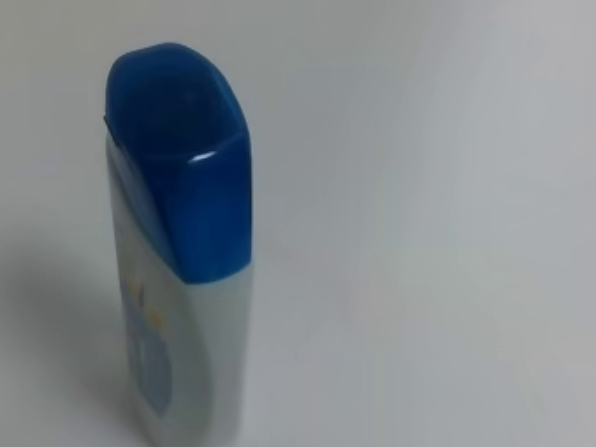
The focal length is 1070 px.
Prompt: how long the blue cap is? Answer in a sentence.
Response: Measured along its longest side, the blue cap is about 0.064 m.

